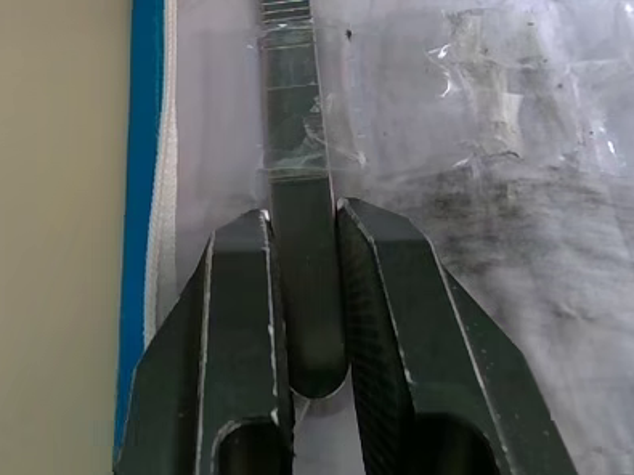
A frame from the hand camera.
From the viewpoint of this photo, the surface at (140, 393) is 6.4 centimeters away.
The real-world distance between the surface at (508, 321) and the silver scalpel handle located at (284, 45) is approximately 5.7 centimeters.
Measured point to point, the surface at (246, 241) and the surface at (339, 398) are 2.6 centimeters apart.
Straight-line distance, the surface at (607, 244) to the surface at (140, 393): 7.5 centimeters.
The direct distance between the surface at (154, 101) and the surface at (368, 235) works out to 4.4 centimeters.
In camera coordinates, the silver scalpel handle located at (284, 45) has a depth of 10.8 centimeters.
The surface at (368, 235) appears at a camera distance of 9.0 centimeters.
From the lens, the surface at (246, 241) is about 8.8 centimeters away.
